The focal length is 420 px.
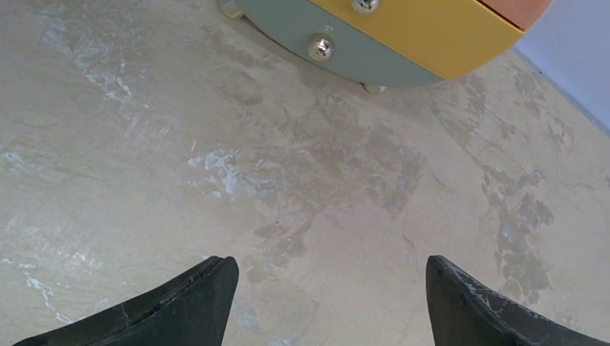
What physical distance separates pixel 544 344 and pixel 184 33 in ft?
1.215

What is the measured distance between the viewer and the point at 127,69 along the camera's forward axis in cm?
35.0

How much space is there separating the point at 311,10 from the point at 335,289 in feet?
0.776

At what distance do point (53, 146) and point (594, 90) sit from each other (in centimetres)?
65.6

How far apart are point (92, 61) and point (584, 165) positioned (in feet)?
1.966

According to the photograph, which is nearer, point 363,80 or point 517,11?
point 517,11

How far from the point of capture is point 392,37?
1.047 ft

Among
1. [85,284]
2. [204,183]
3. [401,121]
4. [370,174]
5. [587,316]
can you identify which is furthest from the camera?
[587,316]

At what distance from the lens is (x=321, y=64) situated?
0.391 meters

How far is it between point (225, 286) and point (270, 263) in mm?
225

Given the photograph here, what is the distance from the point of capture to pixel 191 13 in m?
0.380

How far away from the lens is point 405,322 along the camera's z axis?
392mm

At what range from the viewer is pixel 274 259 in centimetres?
35.9

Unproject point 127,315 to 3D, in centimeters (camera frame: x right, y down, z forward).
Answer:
(-3.7, 3.0, 9.0)

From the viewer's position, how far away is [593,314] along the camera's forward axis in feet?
1.617

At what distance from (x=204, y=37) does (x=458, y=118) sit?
28.9cm

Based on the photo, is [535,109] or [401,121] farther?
[535,109]

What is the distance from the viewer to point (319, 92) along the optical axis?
411 mm

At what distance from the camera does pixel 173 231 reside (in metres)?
0.336

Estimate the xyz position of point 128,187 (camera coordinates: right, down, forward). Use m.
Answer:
(-0.134, 0.012, 0.331)

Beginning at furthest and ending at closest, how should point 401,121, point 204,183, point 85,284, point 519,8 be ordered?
point 401,121
point 204,183
point 85,284
point 519,8

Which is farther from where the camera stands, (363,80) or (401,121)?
(401,121)

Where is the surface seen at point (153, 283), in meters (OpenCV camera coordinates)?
(-0.114, 0.084, 0.323)
